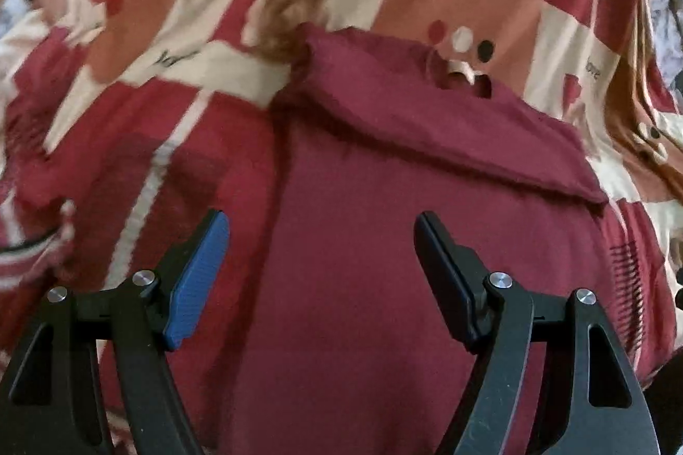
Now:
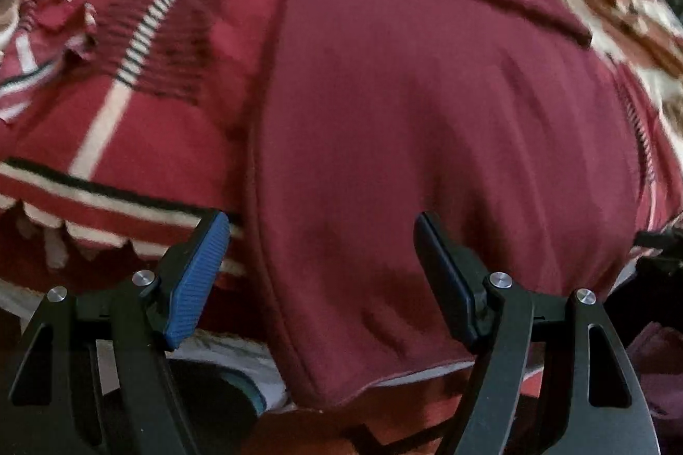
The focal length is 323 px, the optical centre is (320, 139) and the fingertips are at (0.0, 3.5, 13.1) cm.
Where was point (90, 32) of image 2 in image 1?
[67, 251]
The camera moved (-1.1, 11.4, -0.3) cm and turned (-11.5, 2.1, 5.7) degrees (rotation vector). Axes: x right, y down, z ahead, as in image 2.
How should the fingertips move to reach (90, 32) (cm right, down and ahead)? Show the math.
Same point in image 1: (67, 251)
Lens distortion: too large to triangulate
Estimated depth: about 14.9 cm
Right of the camera: about -13.8 cm
Down from the camera: about -6.4 cm
From the fingertips = (right, down, depth) - fingertips = (-13.8, -6.4, 14.9) - (0.0, 3.5, 13.1) = (-13.8, -9.9, 1.8) cm
Between the fingers? no
